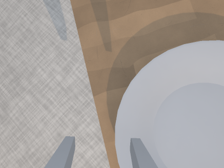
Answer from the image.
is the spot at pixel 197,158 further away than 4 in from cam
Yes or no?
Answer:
yes
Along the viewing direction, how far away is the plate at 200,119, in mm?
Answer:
181 mm
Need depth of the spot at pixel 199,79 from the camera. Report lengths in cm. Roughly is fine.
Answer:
18 cm
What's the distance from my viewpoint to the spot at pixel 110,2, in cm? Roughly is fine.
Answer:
20 cm
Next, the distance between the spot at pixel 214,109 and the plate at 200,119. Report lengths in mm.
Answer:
19 mm
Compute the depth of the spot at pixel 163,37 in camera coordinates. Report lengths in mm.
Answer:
192 mm
